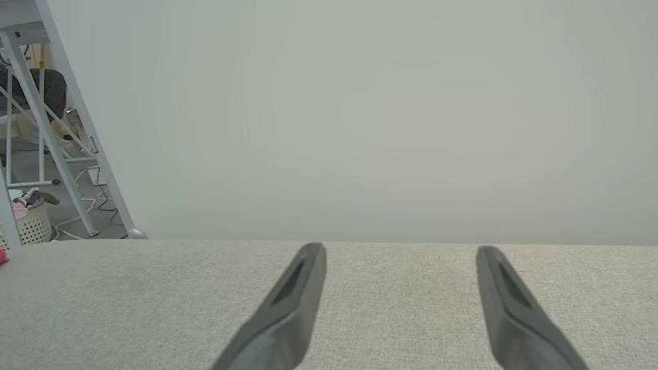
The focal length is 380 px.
Input: From where this photo was taken, how far away is the spot at pixel (410,21) in inches? Round it.
Output: Approx. 22 inches
Input: Okay, the spot at pixel (587,15) versus the spot at pixel (259,334): which one's closer to the camera?
Output: The spot at pixel (259,334)
Input: Estimate how far from the lens the spot at pixel (223,140) is. (in inches) Round it.
Output: Approx. 30 inches
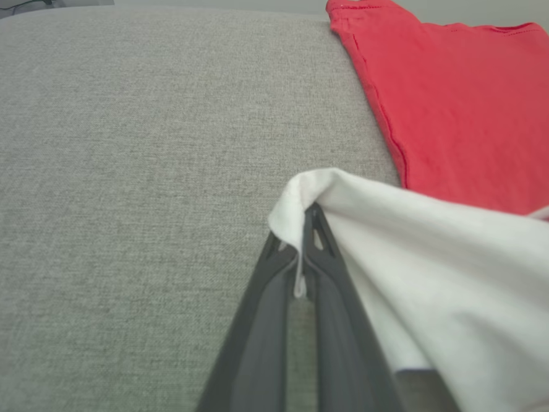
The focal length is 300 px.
Input: From where this photo was taken, how far away is the spot at pixel (36,67) in inches? Round it.
Output: Approx. 8 inches
Input: Okay, the spot at pixel (183,52) versus the spot at pixel (195,276): which one's closer to the camera?
Output: The spot at pixel (195,276)
Input: Estimate how far from the lens the spot at pixel (1,236) is. (in inches) Round it.
Output: Approx. 5 inches
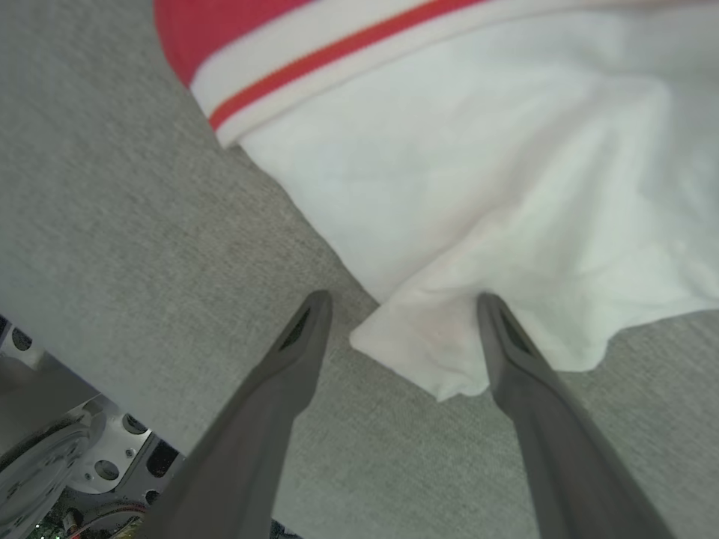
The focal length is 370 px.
Input: From where this photo was taken, how far away is the spot at pixel (609,291) in inches? Round it.
Output: Approx. 3 inches
Input: Okay, the spot at pixel (613,221) versus the spot at pixel (250,180): which one's closer to the camera?
Output: The spot at pixel (613,221)
Input: Estimate how far from the lens the spot at pixel (598,357) is. (in inches) Round it.
Output: Approx. 4 inches
